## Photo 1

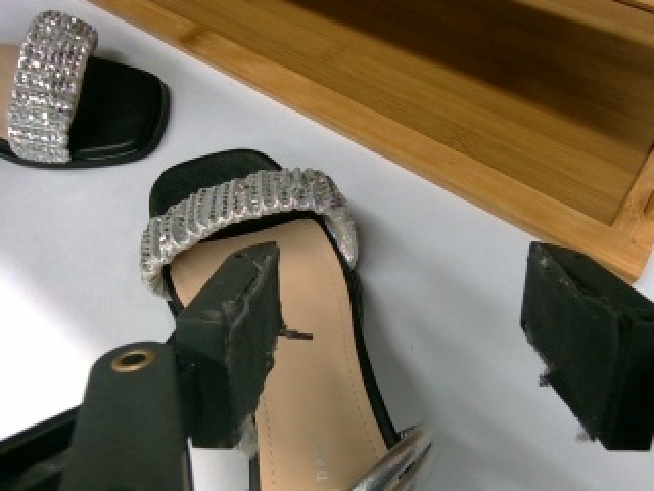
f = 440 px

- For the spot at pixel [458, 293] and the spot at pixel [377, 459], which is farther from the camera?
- the spot at pixel [458, 293]
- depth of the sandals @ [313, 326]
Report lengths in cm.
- 18.0 cm
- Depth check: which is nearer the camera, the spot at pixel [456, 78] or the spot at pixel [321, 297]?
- the spot at pixel [321, 297]
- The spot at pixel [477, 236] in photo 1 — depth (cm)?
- 22.5 cm
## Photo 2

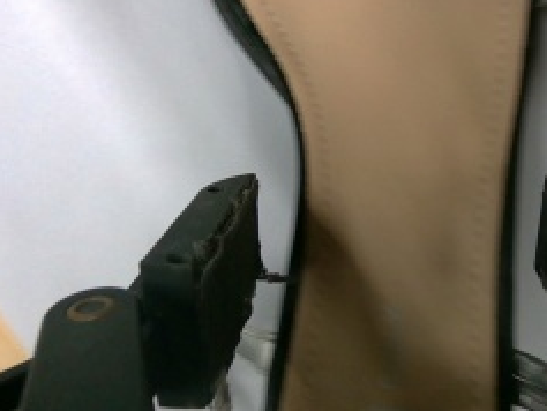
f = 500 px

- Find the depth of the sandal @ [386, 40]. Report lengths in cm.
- 10.3 cm
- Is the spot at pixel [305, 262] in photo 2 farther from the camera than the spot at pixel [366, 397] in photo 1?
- no
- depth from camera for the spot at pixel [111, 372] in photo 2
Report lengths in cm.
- 6.0 cm
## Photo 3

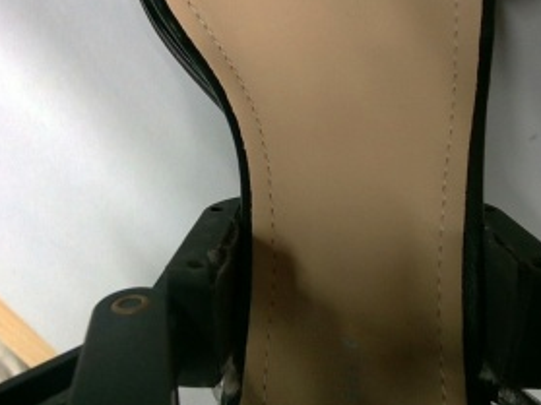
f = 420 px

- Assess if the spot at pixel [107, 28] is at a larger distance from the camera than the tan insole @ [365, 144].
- yes
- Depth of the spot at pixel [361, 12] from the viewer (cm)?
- 7.3 cm
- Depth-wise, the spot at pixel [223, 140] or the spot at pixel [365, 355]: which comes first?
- the spot at pixel [365, 355]
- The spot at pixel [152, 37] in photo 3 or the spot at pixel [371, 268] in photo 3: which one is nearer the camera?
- the spot at pixel [371, 268] in photo 3
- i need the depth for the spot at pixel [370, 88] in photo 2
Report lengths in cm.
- 10.3 cm
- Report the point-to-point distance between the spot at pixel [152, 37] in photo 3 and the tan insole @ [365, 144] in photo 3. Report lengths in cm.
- 7.4 cm
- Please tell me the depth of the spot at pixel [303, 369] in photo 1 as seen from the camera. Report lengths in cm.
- 16.6 cm
